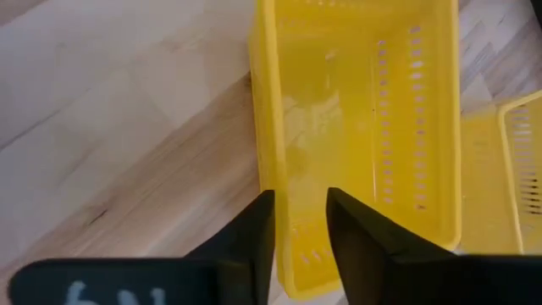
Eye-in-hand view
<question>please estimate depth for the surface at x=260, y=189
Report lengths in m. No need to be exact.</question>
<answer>Estimated at 0.18m.</answer>
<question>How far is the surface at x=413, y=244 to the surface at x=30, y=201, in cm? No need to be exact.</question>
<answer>I get 17cm.</answer>
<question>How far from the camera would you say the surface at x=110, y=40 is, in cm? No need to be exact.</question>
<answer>The depth is 15cm.</answer>
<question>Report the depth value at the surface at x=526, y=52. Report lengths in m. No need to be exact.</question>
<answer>The depth is 0.29m.</answer>
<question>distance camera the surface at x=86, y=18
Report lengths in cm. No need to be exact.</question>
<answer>It's 14cm away.</answer>
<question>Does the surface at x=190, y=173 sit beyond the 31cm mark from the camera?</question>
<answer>No.</answer>
